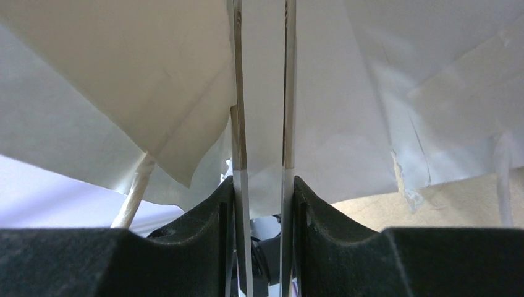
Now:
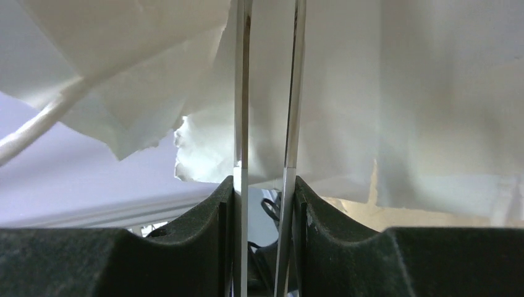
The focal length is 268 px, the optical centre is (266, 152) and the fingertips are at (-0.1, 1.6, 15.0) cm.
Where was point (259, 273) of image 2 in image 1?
[259, 266]
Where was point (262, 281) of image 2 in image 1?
[262, 272]
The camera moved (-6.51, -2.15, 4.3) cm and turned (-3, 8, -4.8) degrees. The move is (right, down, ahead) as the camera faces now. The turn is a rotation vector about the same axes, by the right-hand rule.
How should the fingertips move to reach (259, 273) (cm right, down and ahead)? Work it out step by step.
Match in image 1: (259, 266)
Lens distortion: small
Corrected for the turn = (259, 266) rotated by (3, -8, 4.8) degrees = (213, 249)
Parallax in x = 213 − 259 = -46 px
Pixels from centre = 213 − 266 = -53 px
Depth = (focal length × move right − pixels from centre × move ahead) ÷ parallax = (268 × (-6.51) − (-53) × 4.3) ÷ (-46) = (-1744.68 − (-227.9)) ÷ (-46) = -1516.78 ÷ (-46) = 33.0 cm
Right of the camera = (x − centre x) × depth ÷ focal length = (259 − 266) × 33.0 ÷ 268 = -0.9 cm
Down from the camera = (y − centre y) × depth ÷ focal length = (273 − 152) × 33.0 ÷ 268 = 14.9 cm
From the fingertips = (right, down, depth) − fingertips = (-0.9, 14.9, 33.0) − (-0.1, 1.6, 15.0) = (-0.8, 13.3, 18.0) cm
Would closing now pinch that exact spot? no
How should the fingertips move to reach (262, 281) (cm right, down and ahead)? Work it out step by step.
Match in image 1: (262, 272)
Lens distortion: small
Corrected for the turn = (262, 272) rotated by (3, -8, 4.8) degrees = (215, 255)
Parallax in x = 215 − 262 = -47 px
Pixels from centre = 215 − 266 = -51 px
Depth = (focal length × move right − pixels from centre × move ahead) ÷ parallax = (268 × (-6.51) − (-51) × 4.3) ÷ (-47) = (-1744.68 − (-219.3)) ÷ (-47) = -1525.38 ÷ (-47) = 32.5 cm
Right of the camera ≈ -0.5 cm
Down from the camera ≈ 15.8 cm
From the fingertips = (right, down, depth) − fingertips = (-0.5, 15.8, 32.5) − (-0.1, 1.6, 15.0) = (-0.4, 14.2, 17.5) cm
Would closing now pinch that exact spot? no
